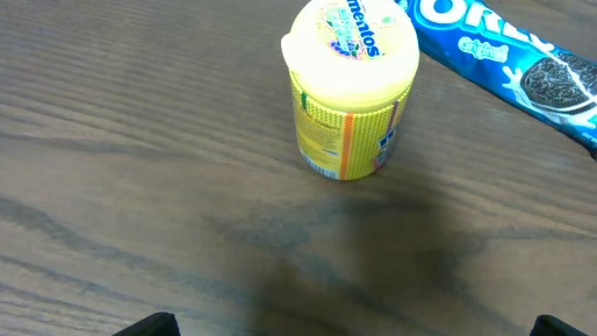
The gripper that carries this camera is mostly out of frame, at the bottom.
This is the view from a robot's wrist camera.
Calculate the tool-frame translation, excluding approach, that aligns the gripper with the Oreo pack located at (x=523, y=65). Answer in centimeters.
10.4 cm right / 4.5 cm up
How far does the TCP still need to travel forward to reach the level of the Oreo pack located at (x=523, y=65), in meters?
0.169 m
